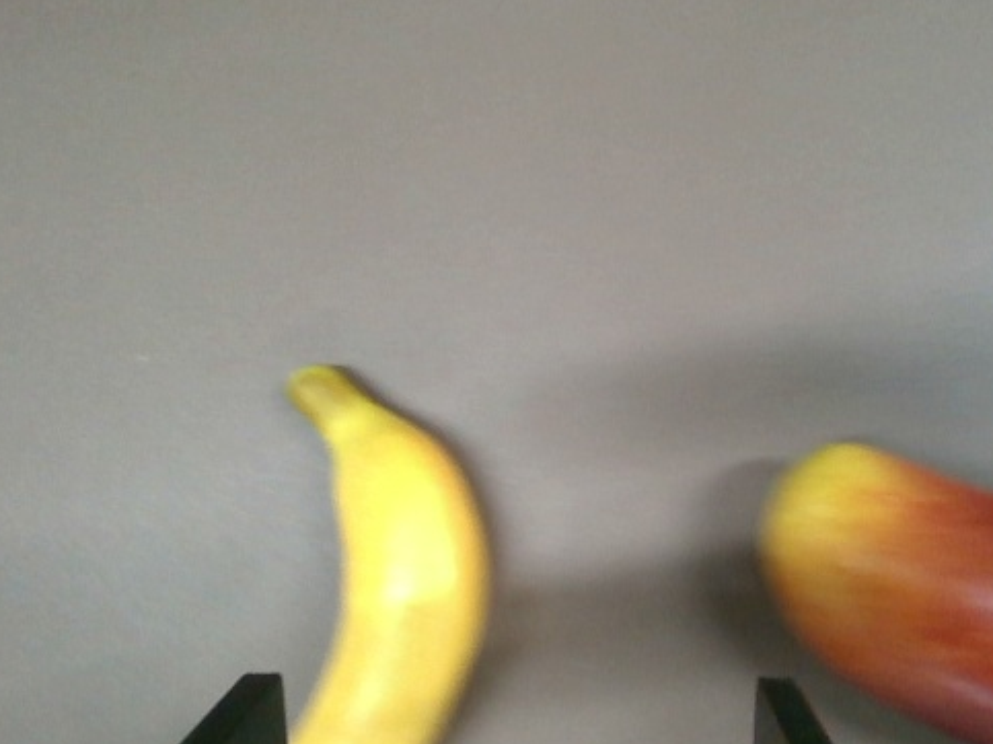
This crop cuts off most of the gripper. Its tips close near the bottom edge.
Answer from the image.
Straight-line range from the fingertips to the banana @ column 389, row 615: 0.07 m.
